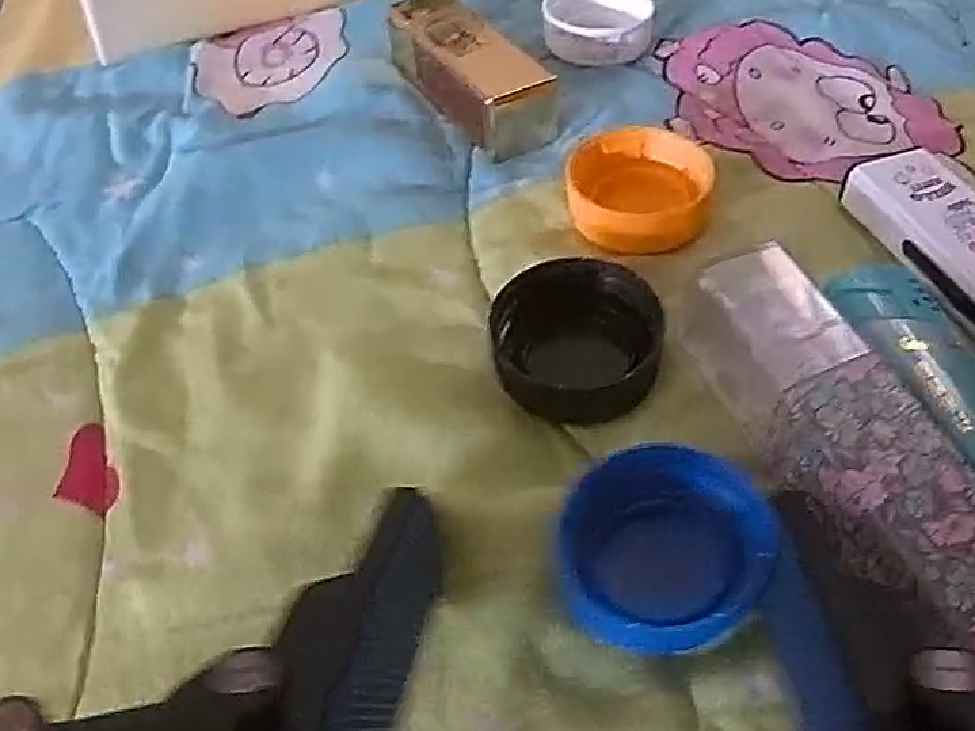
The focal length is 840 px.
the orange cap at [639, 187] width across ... 30 mm
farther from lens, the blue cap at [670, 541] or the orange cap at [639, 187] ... the orange cap
